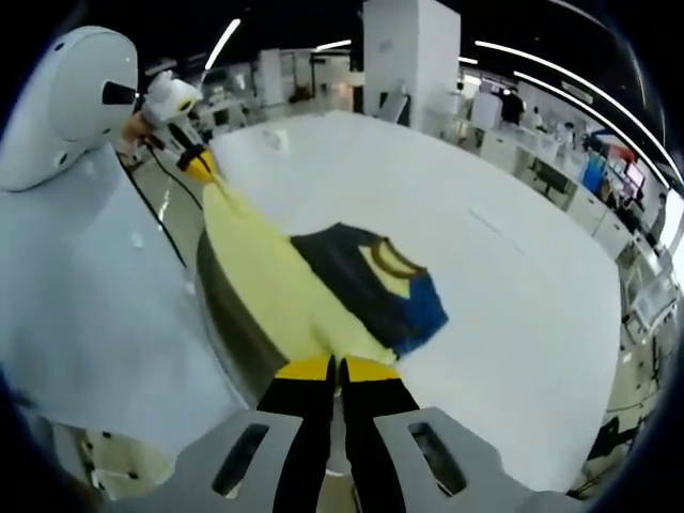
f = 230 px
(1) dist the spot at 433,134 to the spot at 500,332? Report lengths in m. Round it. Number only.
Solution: 3.1
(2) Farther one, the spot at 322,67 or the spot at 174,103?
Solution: spot at 322,67
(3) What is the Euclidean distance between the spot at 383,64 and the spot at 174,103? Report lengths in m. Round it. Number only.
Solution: 3.3
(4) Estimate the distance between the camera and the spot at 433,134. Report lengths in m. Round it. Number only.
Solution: 2.6
